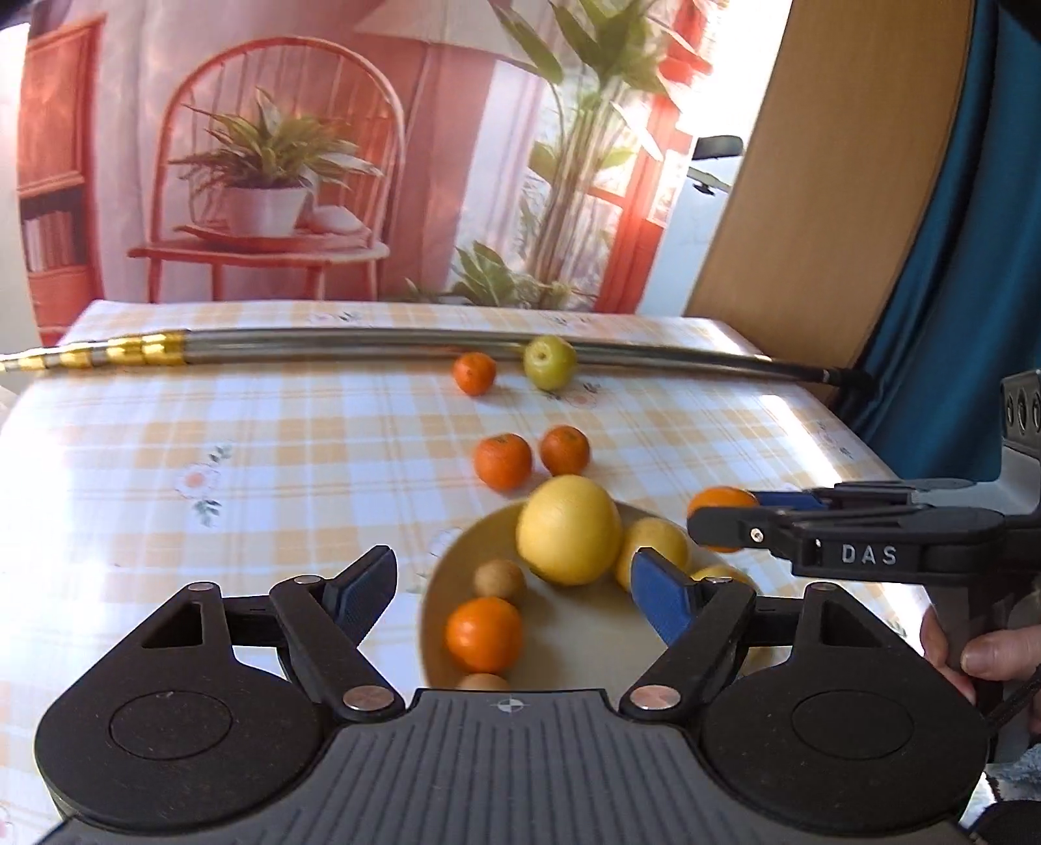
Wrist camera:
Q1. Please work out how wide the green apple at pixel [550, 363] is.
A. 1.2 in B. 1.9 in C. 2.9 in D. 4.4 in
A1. B.

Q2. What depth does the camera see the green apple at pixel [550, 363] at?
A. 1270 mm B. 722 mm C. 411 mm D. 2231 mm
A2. C.

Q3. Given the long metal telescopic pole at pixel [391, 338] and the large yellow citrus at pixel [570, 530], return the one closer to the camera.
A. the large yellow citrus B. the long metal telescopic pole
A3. A.

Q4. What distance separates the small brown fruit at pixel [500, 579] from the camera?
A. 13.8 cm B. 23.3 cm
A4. B.

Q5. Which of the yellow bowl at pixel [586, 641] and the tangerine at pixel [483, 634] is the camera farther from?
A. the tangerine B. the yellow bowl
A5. B.

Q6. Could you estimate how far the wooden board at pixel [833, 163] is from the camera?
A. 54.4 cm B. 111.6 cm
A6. A.

